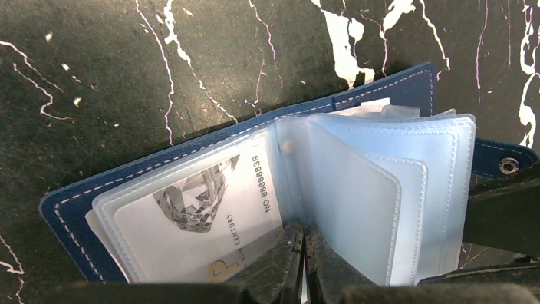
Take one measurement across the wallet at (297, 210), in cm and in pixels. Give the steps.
True size ≈ 17.6 cm
Endpoints: (85, 277), (513, 144)
Apparent size = √((513 − 85)² + (277 − 144)²) = 448 px
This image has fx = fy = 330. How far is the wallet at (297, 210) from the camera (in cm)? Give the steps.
Depth = focal length × true size / apparent size = 330 × 17.6 / 448 = 13.0 cm
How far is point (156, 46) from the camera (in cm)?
9.8
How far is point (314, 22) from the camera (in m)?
0.12
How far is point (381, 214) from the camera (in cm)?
12.5
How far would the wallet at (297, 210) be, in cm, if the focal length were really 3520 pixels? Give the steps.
Depth = focal length × true size / apparent size = 3520 × 17.6 / 448 = 138.3 cm
